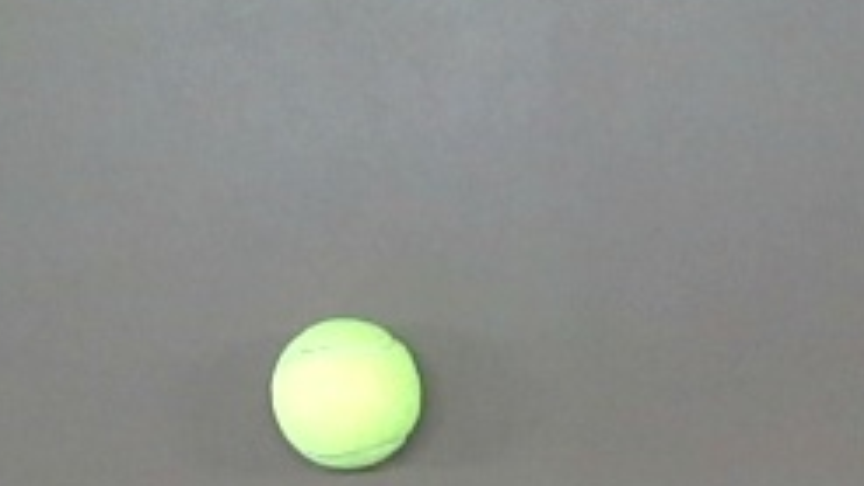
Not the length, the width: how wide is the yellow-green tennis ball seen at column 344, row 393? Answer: 6.6 cm.
